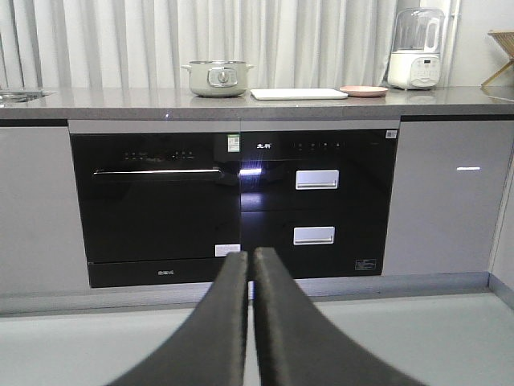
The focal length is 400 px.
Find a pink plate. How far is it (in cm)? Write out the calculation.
Pixel: (363, 90)
Edge pixels: (342, 91), (386, 92)
Size in the image = √((386 − 342)² + (92 − 91)²) = 44 px
Physical size ≈ 17.7 cm
Depth = focal length × physical size ÷ size in the image = 400 × 17.7 ÷ 44 = 160.9 cm
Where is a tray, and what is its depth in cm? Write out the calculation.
Pixel: (299, 94)
Edge pixels: (251, 94), (347, 94)
Size in the image = 347 − 251 = 96 px
Physical size ≈ 39.1 cm
Depth = focal length × physical size ÷ size in the image = 400 × 39.1 ÷ 96 = 162.9 cm
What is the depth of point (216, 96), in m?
1.617
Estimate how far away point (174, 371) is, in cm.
6.1
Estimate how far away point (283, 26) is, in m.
1.928
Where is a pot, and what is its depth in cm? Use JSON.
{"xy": [218, 78], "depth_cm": 156.6}
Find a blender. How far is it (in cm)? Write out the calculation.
Pixel: (417, 48)
Edge pixels: (392, 47), (439, 50)
Size in the image = √((439 − 392)² + (50 − 47)²) = 47 px
Physical size ≈ 21.6 cm
Depth = focal length × physical size ÷ size in the image = 400 × 21.6 ÷ 47 = 183.8 cm
